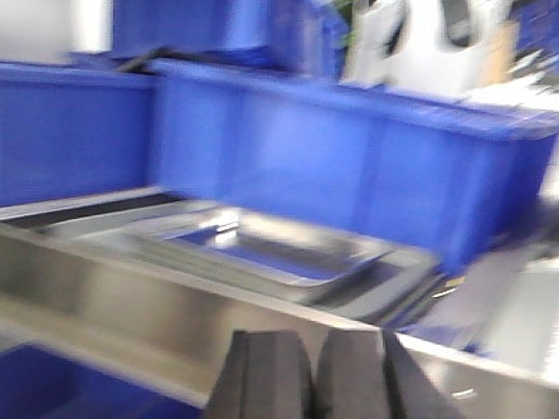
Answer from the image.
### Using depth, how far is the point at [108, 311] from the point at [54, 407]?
~30.0 inches

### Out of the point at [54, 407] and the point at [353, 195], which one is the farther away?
the point at [54, 407]

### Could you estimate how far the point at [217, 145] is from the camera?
~31.8 inches

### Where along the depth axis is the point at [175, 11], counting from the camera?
~43.1 inches

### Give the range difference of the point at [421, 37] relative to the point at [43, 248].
~49.5 inches

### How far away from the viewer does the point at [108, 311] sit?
~21.8 inches

